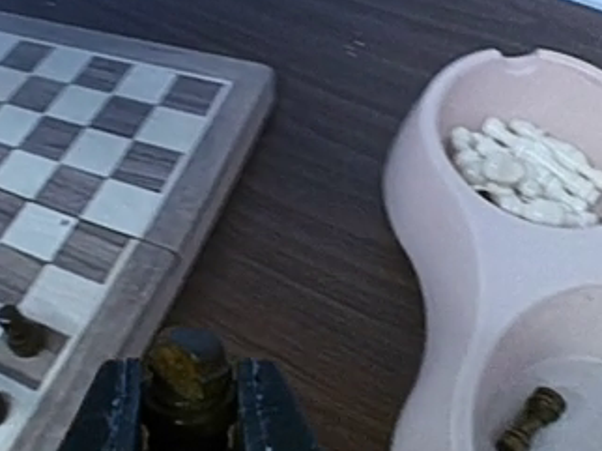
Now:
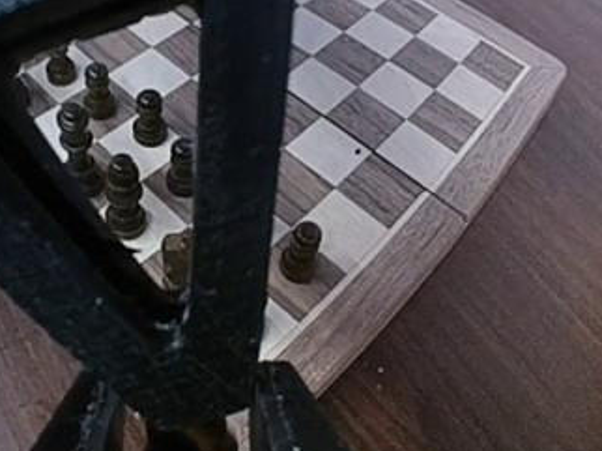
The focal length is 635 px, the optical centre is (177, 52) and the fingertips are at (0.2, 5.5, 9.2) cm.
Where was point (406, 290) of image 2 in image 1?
[130, 335]
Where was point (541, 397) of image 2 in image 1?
[314, 389]
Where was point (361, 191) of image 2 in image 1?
[73, 258]
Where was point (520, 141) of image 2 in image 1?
[228, 157]
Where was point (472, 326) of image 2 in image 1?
[224, 344]
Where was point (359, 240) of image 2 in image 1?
[78, 303]
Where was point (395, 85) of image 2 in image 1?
[94, 148]
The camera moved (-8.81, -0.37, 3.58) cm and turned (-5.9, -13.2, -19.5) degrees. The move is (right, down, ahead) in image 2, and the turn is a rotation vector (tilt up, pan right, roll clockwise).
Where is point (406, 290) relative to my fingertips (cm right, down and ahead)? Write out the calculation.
In image 1: (130, 335)
Lens distortion: too large to triangulate
Estimated depth ≈ 23.0 cm
Right of the camera ≈ 9.2 cm
Down from the camera ≈ 9.5 cm
From the fingertips = (right, down, depth) - fingertips = (9.2, 9.5, 23.0) - (0.2, 5.5, 9.2) = (9.0, 4.0, 13.8) cm
Would the fingertips close on that exact spot? no
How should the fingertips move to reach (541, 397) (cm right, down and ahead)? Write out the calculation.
In image 1: (314, 389)
Lens distortion: too large to triangulate
Estimated depth ≈ 21.1 cm
Right of the camera ≈ 15.5 cm
Down from the camera ≈ 14.6 cm
From the fingertips = (right, down, depth) - fingertips = (15.5, 14.6, 21.1) - (0.2, 5.5, 9.2) = (15.3, 9.1, 11.9) cm
Would the fingertips close on that exact spot? no
